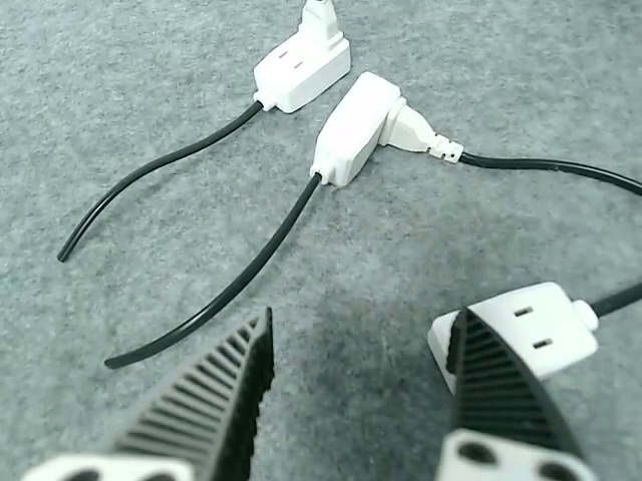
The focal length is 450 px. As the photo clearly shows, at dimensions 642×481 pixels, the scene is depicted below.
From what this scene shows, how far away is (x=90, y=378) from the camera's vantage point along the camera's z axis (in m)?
0.18

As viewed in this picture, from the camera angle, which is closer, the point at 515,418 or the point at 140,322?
the point at 515,418

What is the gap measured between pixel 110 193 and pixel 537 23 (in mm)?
250

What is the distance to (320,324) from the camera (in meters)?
0.18

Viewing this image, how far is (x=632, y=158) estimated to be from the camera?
0.21m

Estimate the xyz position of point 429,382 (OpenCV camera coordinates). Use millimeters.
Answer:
(41, 52, 168)

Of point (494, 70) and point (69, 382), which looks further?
point (494, 70)

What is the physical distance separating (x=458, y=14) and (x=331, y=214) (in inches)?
6.25

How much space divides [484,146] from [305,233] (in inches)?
3.83

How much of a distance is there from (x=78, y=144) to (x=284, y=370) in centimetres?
17.7

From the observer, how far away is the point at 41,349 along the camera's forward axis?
193 millimetres

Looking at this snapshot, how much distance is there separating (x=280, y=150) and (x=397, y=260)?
8.7 cm

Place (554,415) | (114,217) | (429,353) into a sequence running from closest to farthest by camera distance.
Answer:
(554,415), (429,353), (114,217)

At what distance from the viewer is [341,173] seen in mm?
204

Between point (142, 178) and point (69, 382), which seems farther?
point (142, 178)

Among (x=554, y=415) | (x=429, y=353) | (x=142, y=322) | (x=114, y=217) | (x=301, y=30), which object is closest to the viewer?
(x=554, y=415)

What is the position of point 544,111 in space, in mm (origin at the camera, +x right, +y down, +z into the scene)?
(112, -65, 226)

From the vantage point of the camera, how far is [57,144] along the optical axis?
0.838 feet

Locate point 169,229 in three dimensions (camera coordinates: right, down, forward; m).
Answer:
(-0.071, -0.006, 0.216)

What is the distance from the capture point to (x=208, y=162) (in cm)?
23.6

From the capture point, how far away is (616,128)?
0.709 feet

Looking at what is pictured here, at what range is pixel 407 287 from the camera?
188 mm

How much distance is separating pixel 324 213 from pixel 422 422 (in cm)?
9.8
